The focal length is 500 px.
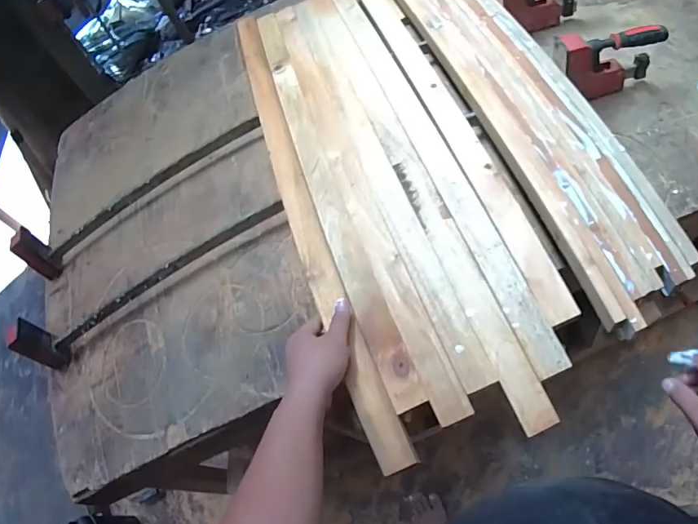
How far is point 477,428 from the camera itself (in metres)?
1.35

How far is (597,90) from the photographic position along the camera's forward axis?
2.404ft

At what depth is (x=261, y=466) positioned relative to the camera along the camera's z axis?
0.45 metres

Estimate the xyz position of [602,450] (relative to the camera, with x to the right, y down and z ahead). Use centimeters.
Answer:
(72.4, 54.5, 125.1)

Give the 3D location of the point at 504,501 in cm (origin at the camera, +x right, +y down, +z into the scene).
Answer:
(12.1, 19.5, 36.2)

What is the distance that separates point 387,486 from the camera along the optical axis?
4.485 ft

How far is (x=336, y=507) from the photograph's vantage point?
1449 mm

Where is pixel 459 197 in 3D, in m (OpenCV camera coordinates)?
(0.147, -0.089, 0.670)

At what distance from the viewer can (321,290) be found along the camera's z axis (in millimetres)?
660

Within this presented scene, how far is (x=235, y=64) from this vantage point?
110.7cm

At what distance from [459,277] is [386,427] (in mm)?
207

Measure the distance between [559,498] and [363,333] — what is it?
34.1cm

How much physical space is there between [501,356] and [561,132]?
333mm

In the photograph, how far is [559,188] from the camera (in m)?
0.61

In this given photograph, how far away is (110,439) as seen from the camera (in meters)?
0.76

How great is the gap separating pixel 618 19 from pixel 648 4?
4.86 inches

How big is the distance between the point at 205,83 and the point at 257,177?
381 millimetres
